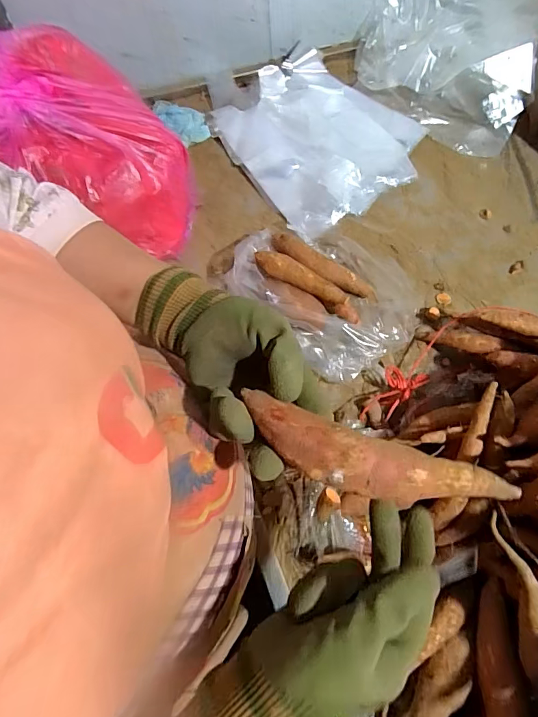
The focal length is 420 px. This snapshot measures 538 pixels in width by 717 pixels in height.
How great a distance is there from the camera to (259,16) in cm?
61.0

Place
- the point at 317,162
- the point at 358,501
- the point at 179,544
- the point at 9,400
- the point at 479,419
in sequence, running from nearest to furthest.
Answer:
1. the point at 9,400
2. the point at 179,544
3. the point at 479,419
4. the point at 358,501
5. the point at 317,162

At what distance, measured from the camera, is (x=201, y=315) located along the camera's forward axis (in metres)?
0.338

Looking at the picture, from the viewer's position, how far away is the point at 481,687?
15.28 inches

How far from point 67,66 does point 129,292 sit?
1.016ft

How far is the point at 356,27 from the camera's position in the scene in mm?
671

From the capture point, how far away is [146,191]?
1.650 feet

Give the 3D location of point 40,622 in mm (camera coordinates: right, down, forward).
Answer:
(-84, 97, 191)

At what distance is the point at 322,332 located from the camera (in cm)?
48.1

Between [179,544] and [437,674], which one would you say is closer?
[179,544]

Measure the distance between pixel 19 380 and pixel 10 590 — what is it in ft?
0.261

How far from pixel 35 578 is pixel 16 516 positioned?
2.5 cm

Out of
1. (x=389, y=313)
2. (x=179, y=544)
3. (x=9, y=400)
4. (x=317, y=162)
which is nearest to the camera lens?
(x=9, y=400)

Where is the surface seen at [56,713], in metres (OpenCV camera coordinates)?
(-0.077, 0.130, 0.194)

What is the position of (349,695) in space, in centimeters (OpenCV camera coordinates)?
(4.7, 17.8, 25.4)

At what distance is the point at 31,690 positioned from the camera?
0.187m

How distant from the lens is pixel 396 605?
0.257 metres

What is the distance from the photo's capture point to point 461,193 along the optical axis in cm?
59.9

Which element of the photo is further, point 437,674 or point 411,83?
point 411,83

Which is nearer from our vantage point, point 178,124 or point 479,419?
point 479,419

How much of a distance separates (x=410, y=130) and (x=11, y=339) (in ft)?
2.168

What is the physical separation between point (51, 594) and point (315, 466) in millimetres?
145

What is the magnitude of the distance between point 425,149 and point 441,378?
0.384m
